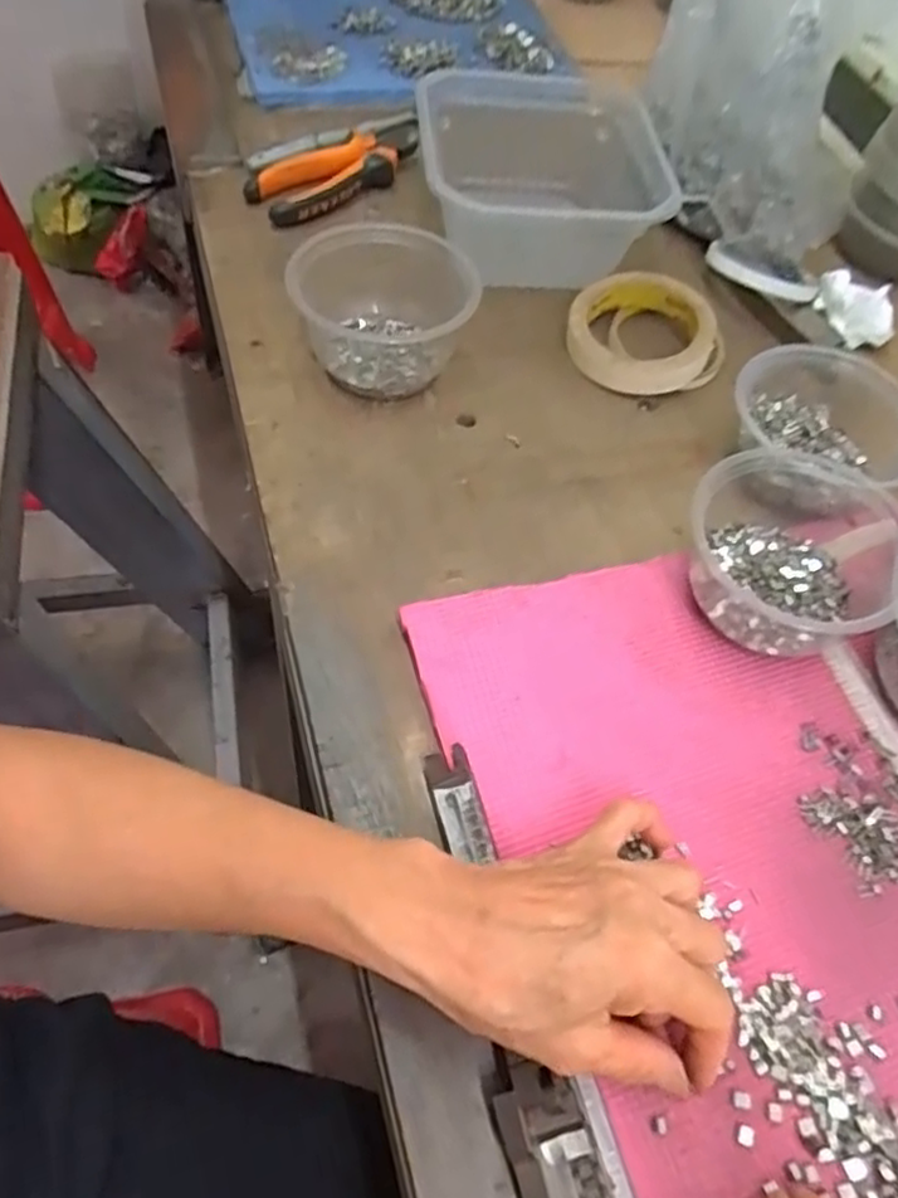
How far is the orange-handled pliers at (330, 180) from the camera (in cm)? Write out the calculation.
Edge pixels: (247, 203), (418, 140)
True size across the line of sight ≈ 14.3 cm
Size in pixels = sqrt((418 - 247)^2 + (203 - 140)^2) = 182 px
Focal length ≈ 810 px
Depth = focal length * true size / size in pixels = 810 * 14.3 / 182 = 63.6 cm
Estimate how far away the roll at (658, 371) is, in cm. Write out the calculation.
Edge pixels: (565, 335), (721, 335)
True size across the line of sight ≈ 10.9 cm
Size in pixels = 721 - 565 = 156 px
Depth = focal length * true size / size in pixels = 810 * 10.9 / 156 = 56.6 cm
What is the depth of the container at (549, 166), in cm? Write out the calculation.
Edge pixels: (426, 178), (675, 178)
True size across the line of sight ≈ 18.4 cm
Size in pixels = 675 - 426 = 249 px
Depth = focal length * true size / size in pixels = 810 * 18.4 / 249 = 59.9 cm
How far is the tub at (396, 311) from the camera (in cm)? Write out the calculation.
Edge pixels: (286, 291), (482, 291)
True size across the line of sight ≈ 12.7 cm
Size in pixels = 482 - 286 = 196 px
Depth = focal length * true size / size in pixels = 810 * 12.7 / 196 = 52.5 cm
